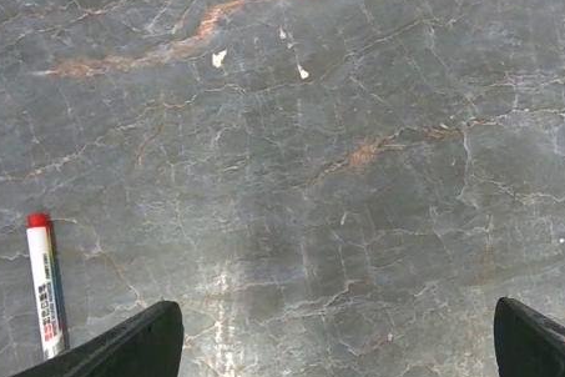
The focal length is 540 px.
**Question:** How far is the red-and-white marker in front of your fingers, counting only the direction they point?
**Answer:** 0.112m in the pointing direction.

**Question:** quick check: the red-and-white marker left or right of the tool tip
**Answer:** I'm going with left.

